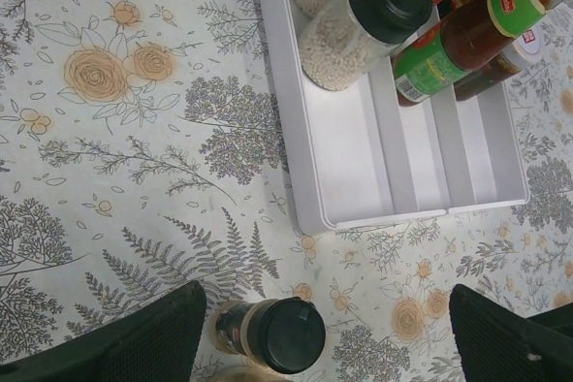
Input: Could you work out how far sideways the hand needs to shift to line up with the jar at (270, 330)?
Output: Best guess: 32 millimetres left.
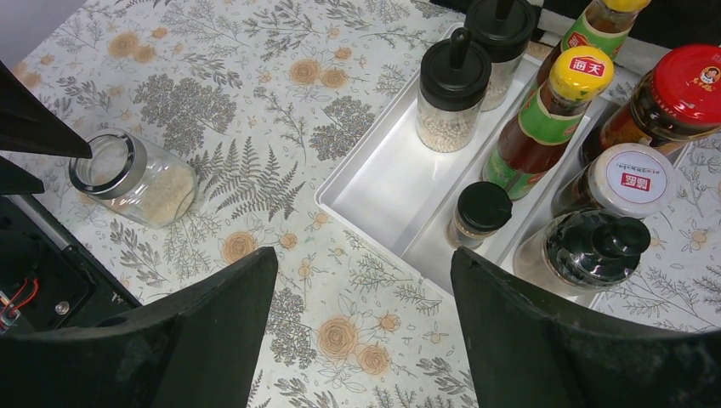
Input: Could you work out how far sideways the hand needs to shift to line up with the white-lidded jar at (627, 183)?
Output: Best guess: 207 millimetres right.
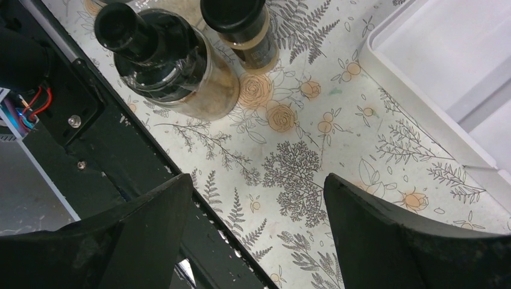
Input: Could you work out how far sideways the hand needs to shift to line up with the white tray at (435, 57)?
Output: Best guess: 158 millimetres right.
